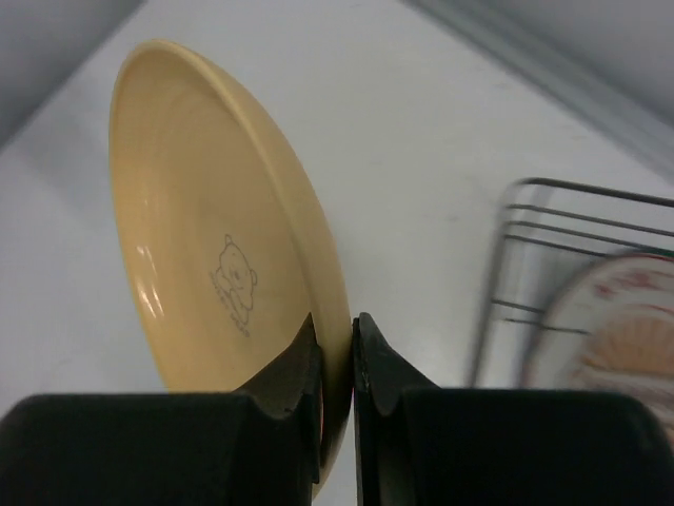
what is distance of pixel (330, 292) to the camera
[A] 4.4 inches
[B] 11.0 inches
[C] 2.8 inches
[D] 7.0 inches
A
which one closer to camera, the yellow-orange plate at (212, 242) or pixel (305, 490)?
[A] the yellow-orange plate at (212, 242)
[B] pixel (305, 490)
B
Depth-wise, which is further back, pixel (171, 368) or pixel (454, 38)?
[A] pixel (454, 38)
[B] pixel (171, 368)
A
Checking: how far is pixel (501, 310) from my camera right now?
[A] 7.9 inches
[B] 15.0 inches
B
